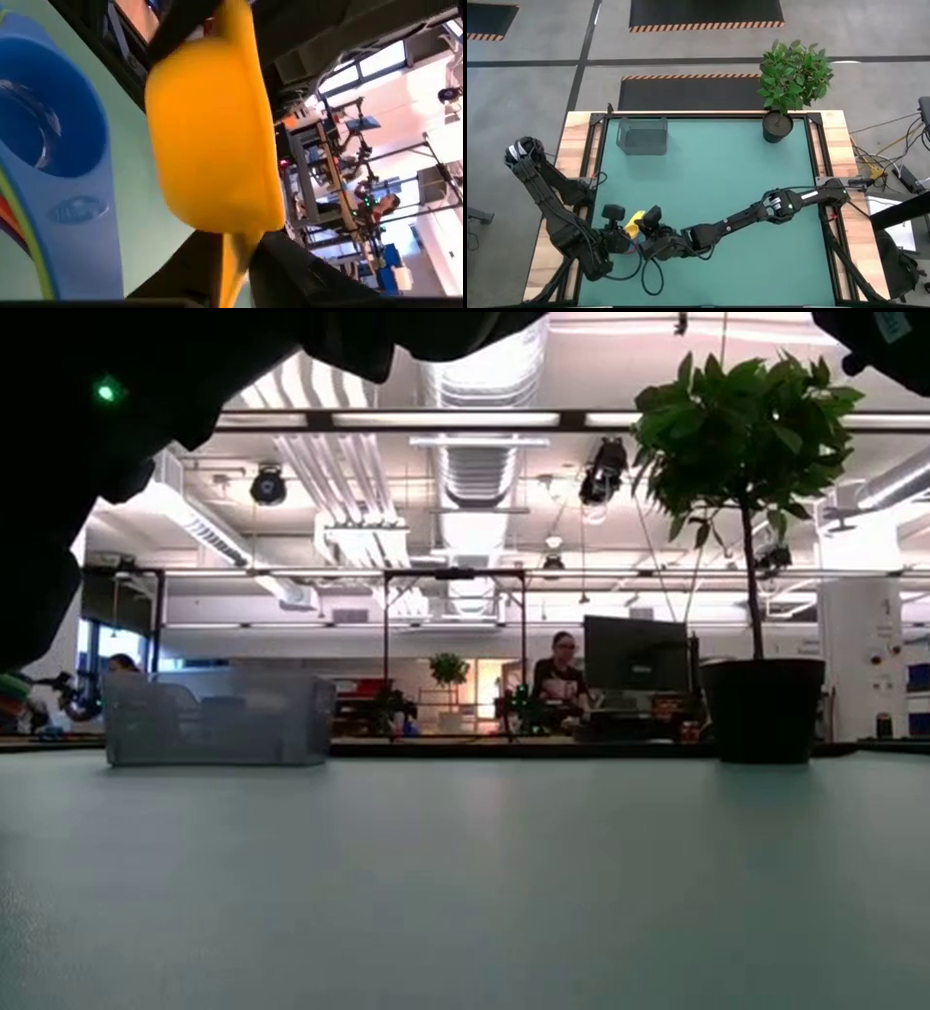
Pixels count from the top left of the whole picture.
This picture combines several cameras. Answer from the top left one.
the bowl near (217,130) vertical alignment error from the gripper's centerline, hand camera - Up 4 centimeters
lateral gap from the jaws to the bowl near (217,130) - Left 1 centimeter
